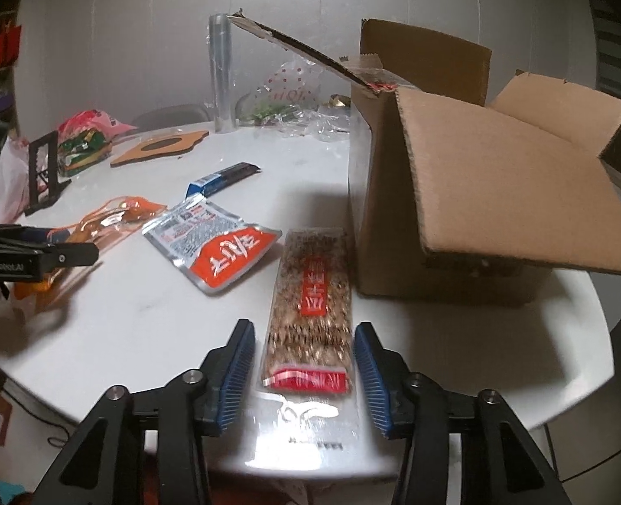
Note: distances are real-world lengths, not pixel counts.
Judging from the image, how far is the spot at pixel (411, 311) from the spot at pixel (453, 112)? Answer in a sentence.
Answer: The spot at pixel (453, 112) lies at a distance from the spot at pixel (411, 311) of about 11.2 centimeters.
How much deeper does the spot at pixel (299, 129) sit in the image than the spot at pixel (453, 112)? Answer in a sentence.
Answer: The depth of the spot at pixel (299, 129) minus the depth of the spot at pixel (453, 112) comes out to 42.2 centimeters.
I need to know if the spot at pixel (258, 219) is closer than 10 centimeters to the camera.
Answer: no
